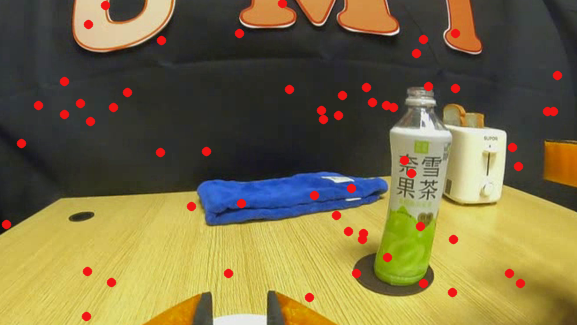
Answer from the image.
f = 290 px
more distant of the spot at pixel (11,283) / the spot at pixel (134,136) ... the spot at pixel (134,136)
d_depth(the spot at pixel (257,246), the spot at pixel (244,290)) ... 0.125 m
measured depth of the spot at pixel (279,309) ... 0.125 m
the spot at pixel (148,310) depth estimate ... 0.243 m
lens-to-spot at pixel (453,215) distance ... 0.482 m
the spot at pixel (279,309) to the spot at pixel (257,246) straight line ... 0.311 m
